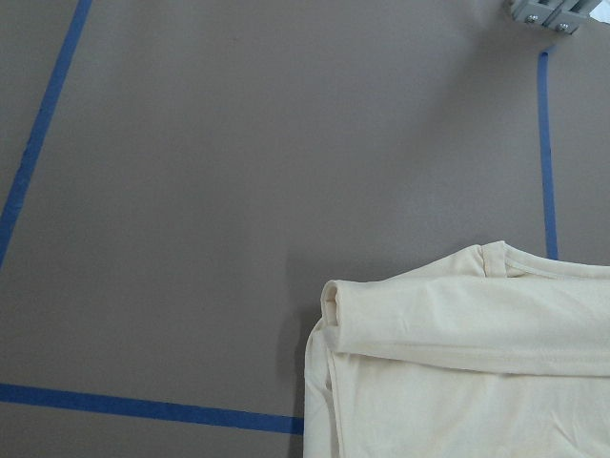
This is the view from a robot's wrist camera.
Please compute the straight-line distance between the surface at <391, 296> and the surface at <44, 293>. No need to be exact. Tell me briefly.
The 3D distance between the surface at <391, 296> and the surface at <44, 293> comes to 22 cm.
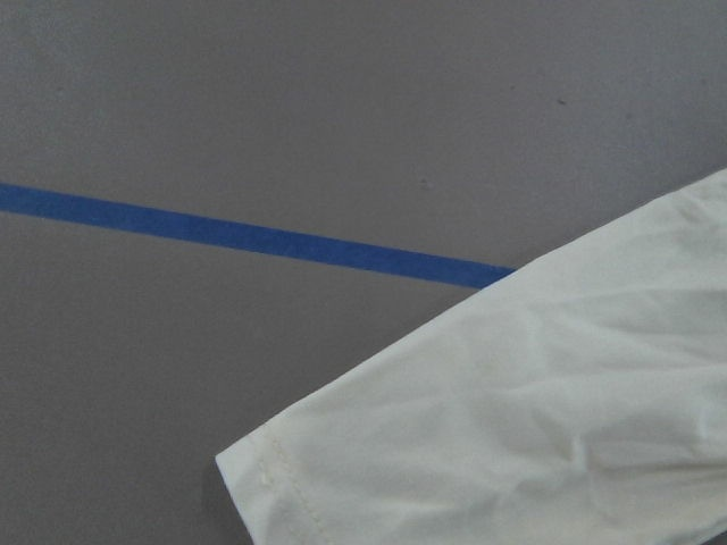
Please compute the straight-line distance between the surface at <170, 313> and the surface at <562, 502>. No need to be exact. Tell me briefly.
The 3D distance between the surface at <170, 313> and the surface at <562, 502> comes to 14 cm.
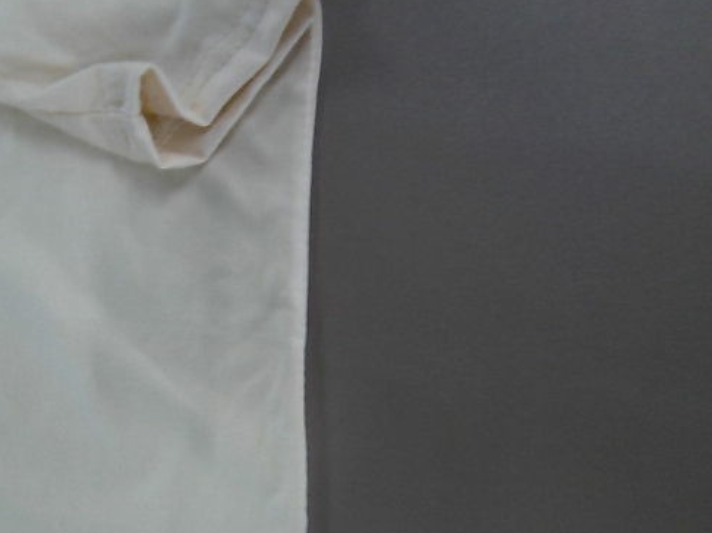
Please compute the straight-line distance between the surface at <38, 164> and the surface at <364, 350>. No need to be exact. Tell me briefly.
The 3D distance between the surface at <38, 164> and the surface at <364, 350> comes to 13 cm.
